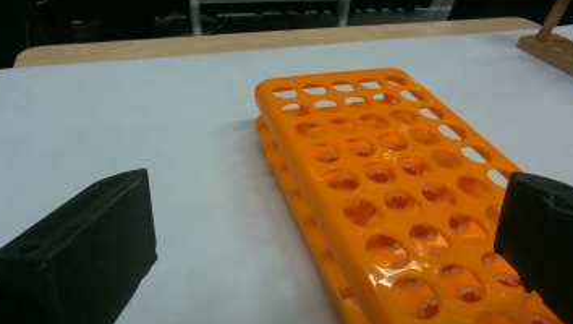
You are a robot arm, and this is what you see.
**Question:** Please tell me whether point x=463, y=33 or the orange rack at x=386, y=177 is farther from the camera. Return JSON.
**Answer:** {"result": "point x=463, y=33"}

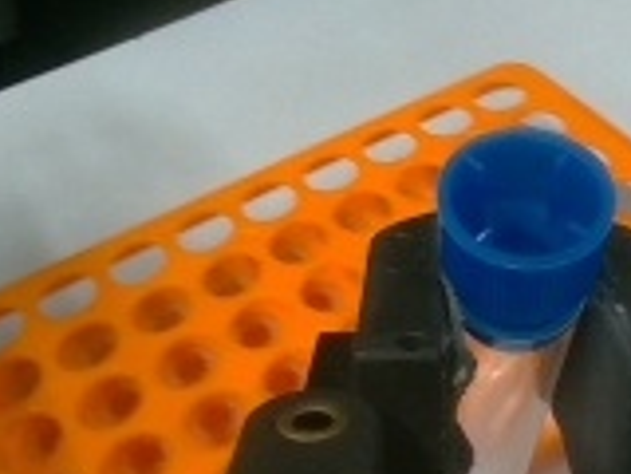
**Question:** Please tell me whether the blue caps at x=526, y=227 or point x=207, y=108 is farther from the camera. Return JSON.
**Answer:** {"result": "point x=207, y=108"}

